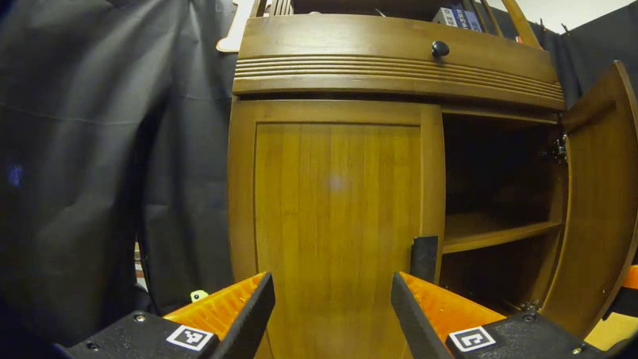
the drawer knob located at (440, 48) depth from viewpoint = 10.6 in
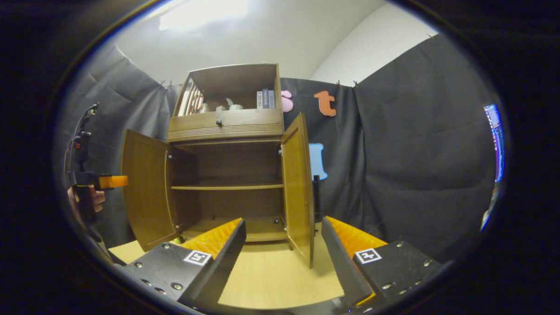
the bare inner shelf located at (227, 187) depth from viewpoint = 23.1 in
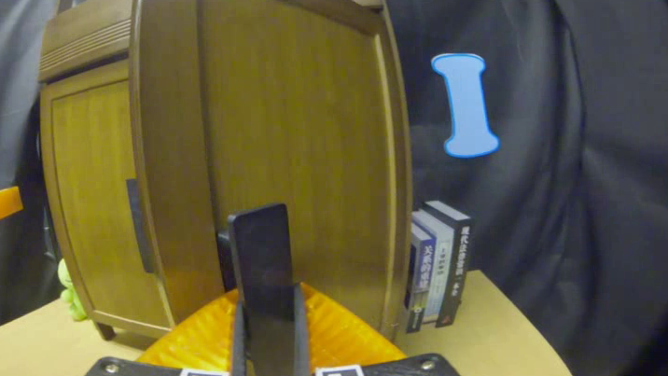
the books located at (438, 261) depth from viewpoint = 20.2 in
